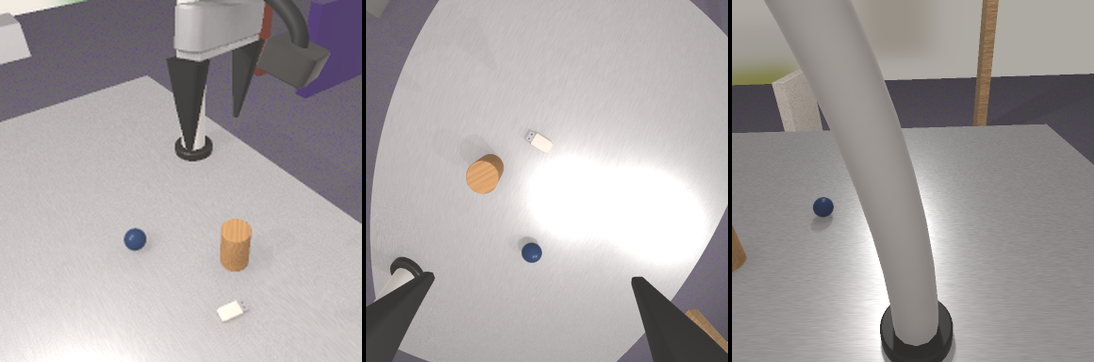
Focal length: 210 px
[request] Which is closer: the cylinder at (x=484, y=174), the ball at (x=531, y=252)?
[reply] The cylinder, I think.
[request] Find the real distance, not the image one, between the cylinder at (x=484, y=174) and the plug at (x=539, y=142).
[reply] About 112 millimetres apart.
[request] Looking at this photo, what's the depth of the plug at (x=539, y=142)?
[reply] It's 355 millimetres away.
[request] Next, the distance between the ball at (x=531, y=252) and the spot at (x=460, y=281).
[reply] Looks like 196 millimetres.
